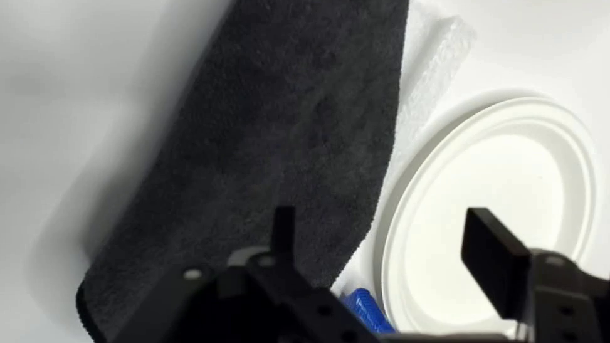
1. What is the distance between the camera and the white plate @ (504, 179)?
approximately 37.0 cm
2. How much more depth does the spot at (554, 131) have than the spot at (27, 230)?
approximately 12.6 cm
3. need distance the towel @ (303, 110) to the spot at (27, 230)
approximately 16.1 cm
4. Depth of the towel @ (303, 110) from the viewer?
approximately 26.4 cm
